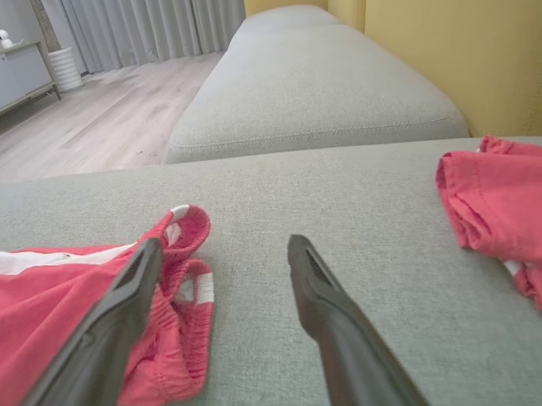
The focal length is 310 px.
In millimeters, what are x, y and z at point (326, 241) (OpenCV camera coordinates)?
(44, 31, 258)

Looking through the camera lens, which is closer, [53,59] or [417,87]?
[417,87]

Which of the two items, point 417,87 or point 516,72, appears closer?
point 516,72

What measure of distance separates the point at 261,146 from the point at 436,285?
40.2 cm

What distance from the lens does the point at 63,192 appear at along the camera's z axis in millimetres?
385

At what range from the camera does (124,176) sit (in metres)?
0.412

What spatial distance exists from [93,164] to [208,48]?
2.562m

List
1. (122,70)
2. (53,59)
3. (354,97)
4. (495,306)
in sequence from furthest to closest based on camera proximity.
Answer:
(122,70) > (53,59) > (354,97) > (495,306)

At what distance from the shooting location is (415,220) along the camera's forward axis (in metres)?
0.275

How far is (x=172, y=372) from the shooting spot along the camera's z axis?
0.152 metres

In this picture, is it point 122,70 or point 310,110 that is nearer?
point 310,110

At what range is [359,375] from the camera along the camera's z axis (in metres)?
0.065

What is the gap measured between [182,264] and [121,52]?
4021 mm

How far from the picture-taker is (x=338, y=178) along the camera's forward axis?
344mm

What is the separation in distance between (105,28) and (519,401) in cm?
419.8

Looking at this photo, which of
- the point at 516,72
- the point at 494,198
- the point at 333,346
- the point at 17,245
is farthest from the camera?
the point at 516,72

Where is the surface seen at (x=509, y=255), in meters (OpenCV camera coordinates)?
(0.145, 0.033, 0.210)

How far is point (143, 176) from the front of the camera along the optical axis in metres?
0.408

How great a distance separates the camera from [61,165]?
4.575 ft

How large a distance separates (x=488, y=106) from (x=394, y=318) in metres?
0.508

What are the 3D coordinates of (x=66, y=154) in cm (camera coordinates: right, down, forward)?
(-107.3, -26.2, 151.6)

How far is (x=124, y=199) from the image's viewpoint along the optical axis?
1.130 feet

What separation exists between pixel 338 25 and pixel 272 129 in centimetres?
98.9
